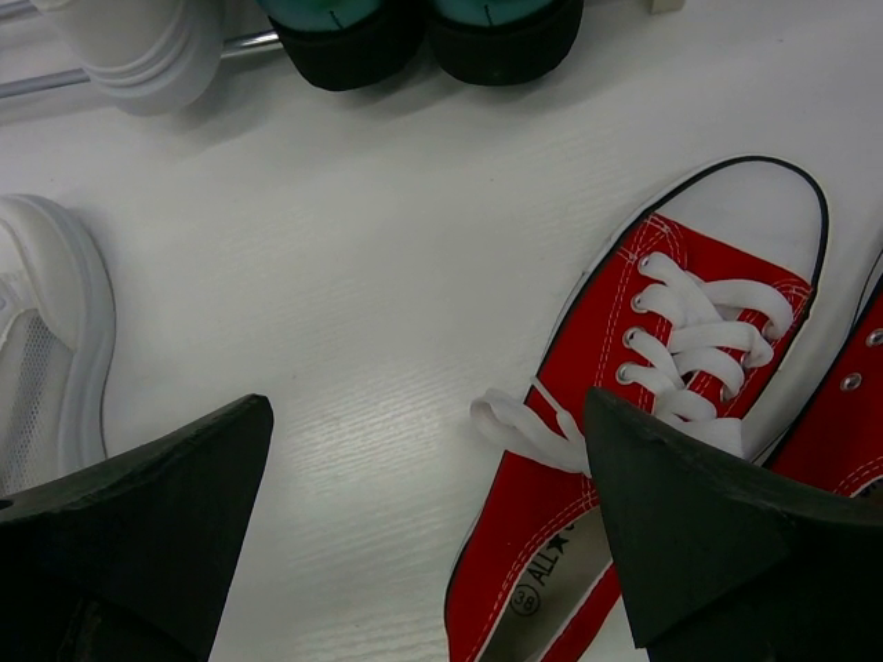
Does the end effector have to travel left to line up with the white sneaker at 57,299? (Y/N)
Y

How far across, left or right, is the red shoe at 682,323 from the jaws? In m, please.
Right: 0.095 meters

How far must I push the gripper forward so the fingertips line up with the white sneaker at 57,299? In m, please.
About 0.122 meters

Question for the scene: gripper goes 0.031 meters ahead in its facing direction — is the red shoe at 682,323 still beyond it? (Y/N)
Y

